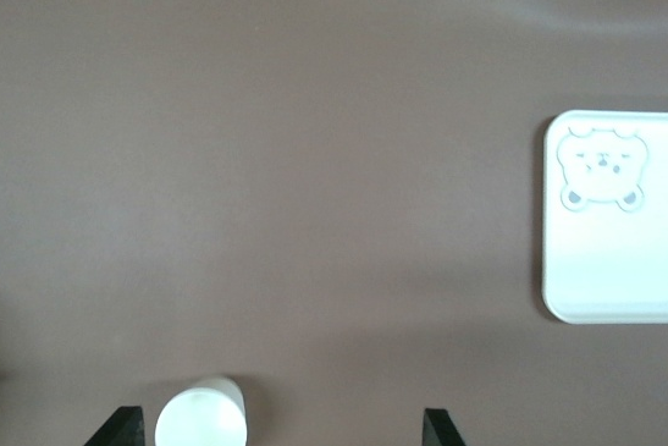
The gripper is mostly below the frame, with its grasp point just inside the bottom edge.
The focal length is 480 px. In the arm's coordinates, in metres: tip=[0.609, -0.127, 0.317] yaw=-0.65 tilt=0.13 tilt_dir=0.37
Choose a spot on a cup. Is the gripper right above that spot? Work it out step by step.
Cup: pixel (202, 425)
Going straight down, the gripper lands at: (283, 321)
Error right in the image ≈ -0.070 m
Error up in the image ≈ -0.075 m
Image right, in the arm's axes = (cos(yaw), sin(yaw)) = (cos(-0.65), sin(-0.65)) = (0.796, -0.605)
Image up, in the arm's axes = (-sin(yaw), cos(yaw)) = (0.605, 0.796)
Move = error right × image right + error up × image up = -0.070 × (0.796, -0.605) + (-0.075) × (0.605, 0.796) = (-0.101, -0.017) m
New position = tip + move = (0.609, -0.127) + (-0.101, -0.017) = (0.508, -0.144) m
Distance to move = √((-0.101)² + (-0.017)²) = 0.102 m
Lined up (within 0.02 m)? 0.102 ≥ 0.02, so no
